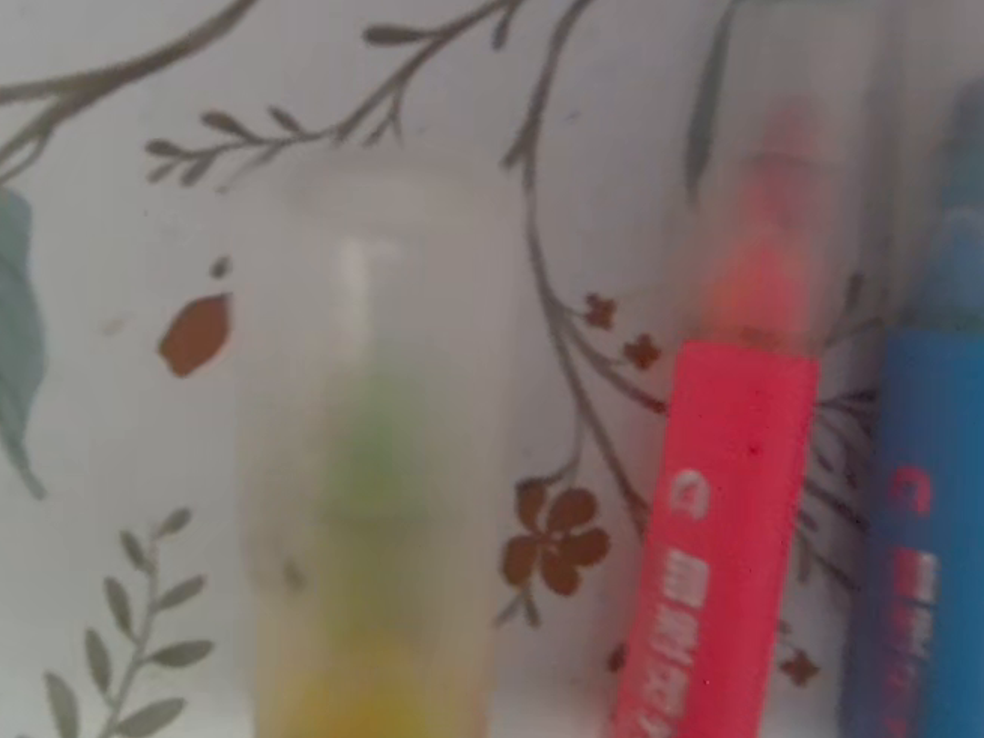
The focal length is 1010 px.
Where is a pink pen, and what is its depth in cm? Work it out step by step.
Position in the image: (742, 400)
Endpoints: (639, 585), (778, 608)
Apparent size = √((778 - 639)² + (608 - 585)²) = 141 px
Real size ≈ 1.4 cm
Depth = focal length · real size / apparent size = 1010 · 1.4 / 141 = 10.0 cm
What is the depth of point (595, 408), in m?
0.118
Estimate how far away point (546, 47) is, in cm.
11.7
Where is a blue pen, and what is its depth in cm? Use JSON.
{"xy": [923, 701], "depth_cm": 10.6}
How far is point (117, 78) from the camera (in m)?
0.117
